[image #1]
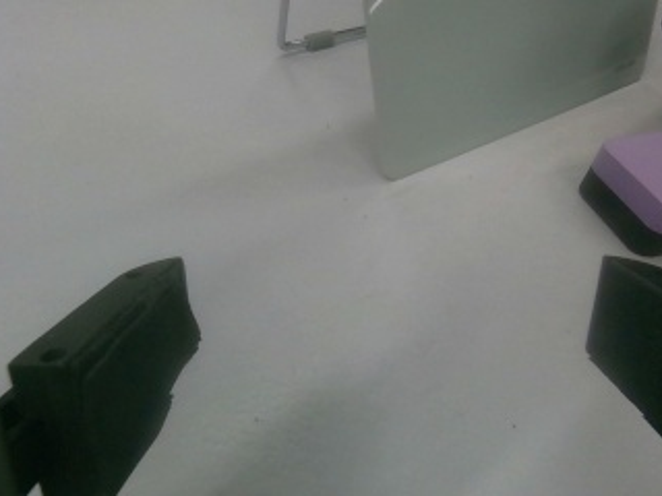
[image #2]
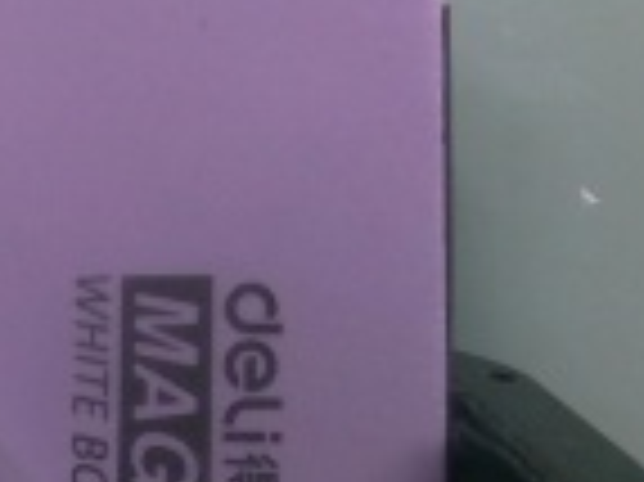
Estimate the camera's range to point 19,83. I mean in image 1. Approximately 10.1 in
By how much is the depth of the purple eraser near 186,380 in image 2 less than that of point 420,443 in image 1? 2.4 in
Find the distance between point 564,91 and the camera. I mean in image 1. Approximately 9.8 in
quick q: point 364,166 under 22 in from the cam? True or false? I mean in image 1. True
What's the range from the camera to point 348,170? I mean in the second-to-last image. Approximately 8.7 in
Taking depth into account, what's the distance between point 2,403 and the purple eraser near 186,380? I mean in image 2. Approximately 0.6 in
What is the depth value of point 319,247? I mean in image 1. Approximately 7.4 in
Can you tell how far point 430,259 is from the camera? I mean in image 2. Approximately 3.2 in
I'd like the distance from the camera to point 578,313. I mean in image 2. Approximately 5.0 in
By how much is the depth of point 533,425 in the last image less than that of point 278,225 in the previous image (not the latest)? 4.5 in
